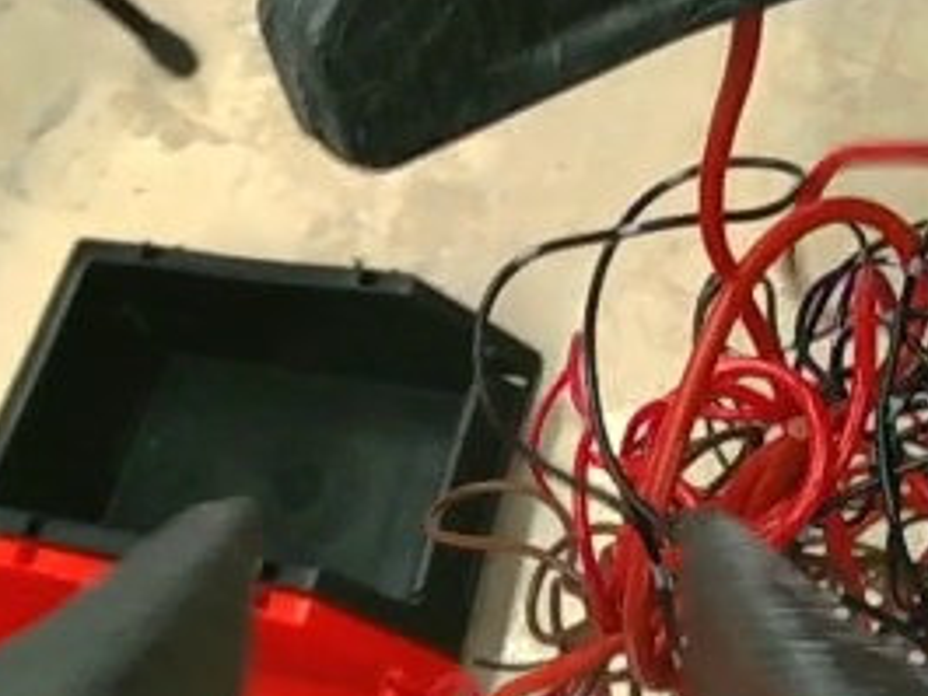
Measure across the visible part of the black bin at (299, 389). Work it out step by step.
Physical size ≈ 17.1 cm
Opposite edges: (25, 358), (472, 478)
Apparent size = sqrt((472 - 25)^2 + (478 - 358)^2) = 463 px
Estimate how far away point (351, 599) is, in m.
0.45
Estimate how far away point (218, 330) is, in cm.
55.0
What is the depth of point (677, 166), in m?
0.59
